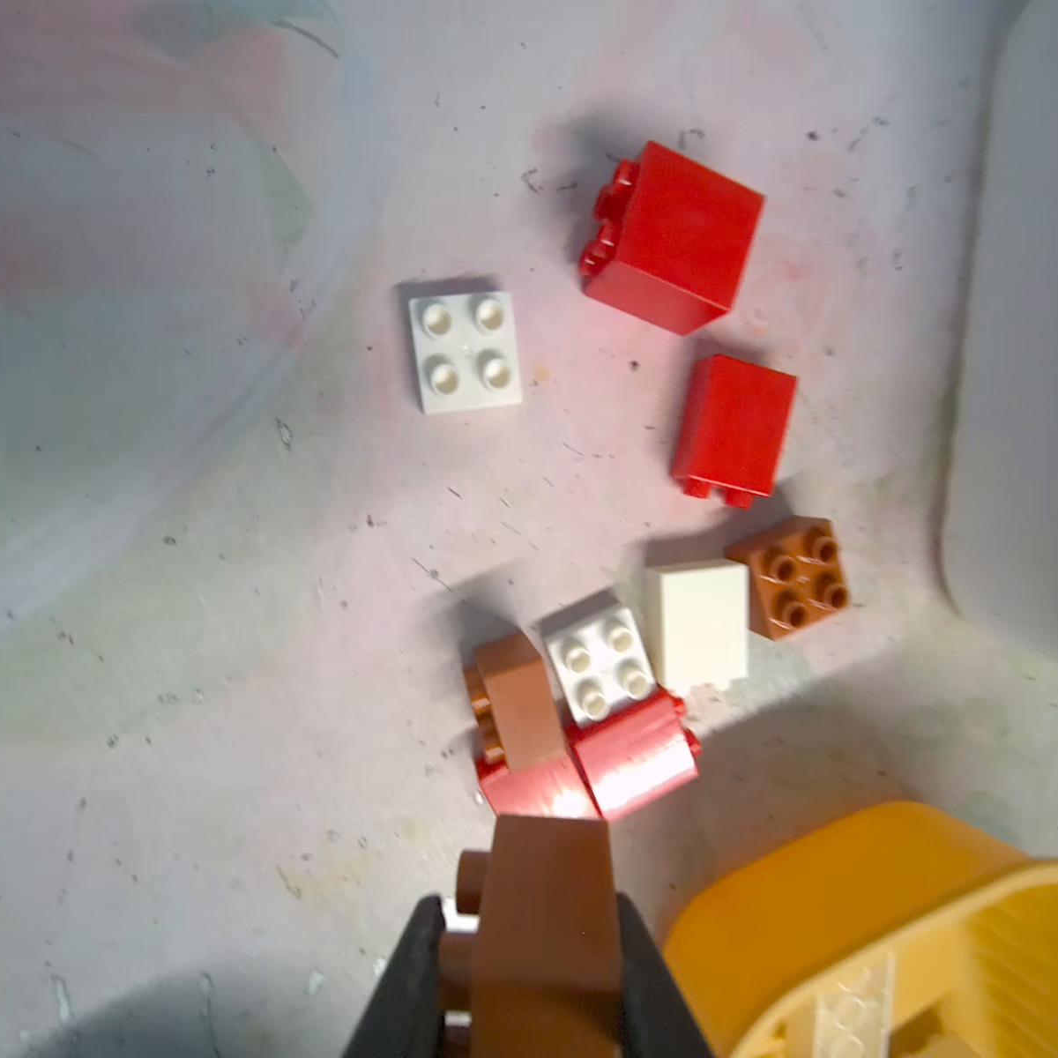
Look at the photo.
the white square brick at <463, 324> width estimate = 3.2 centimetres
